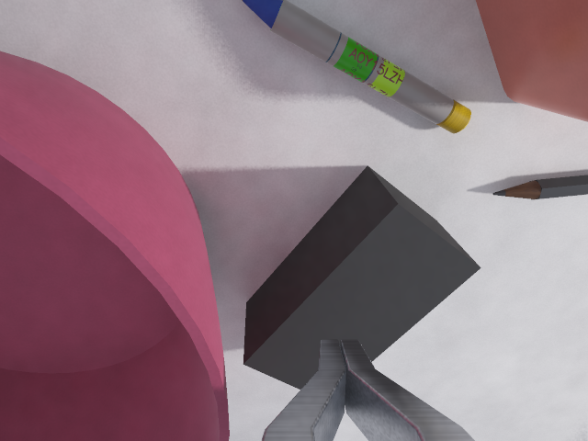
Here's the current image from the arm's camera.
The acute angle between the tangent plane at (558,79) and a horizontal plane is 90 deg.
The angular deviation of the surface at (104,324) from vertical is 90 deg.
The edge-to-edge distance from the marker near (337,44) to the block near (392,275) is 2.9 centimeters.
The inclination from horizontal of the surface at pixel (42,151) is 81 deg.
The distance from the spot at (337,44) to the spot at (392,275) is 8.8 centimeters.
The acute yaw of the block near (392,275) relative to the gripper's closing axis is 53 deg.
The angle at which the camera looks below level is 62 deg.
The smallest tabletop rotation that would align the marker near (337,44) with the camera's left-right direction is 27 deg.
